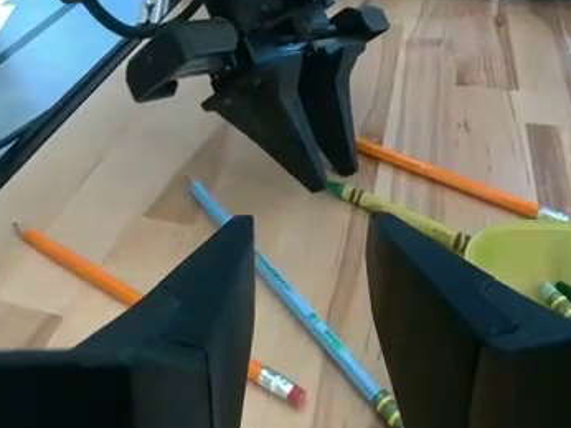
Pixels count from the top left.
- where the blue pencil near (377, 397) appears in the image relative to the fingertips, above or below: below
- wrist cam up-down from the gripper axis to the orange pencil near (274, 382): 11 centimetres down
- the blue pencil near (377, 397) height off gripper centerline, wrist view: 11 centimetres down
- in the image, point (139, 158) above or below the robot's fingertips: above
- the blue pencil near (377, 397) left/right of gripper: right
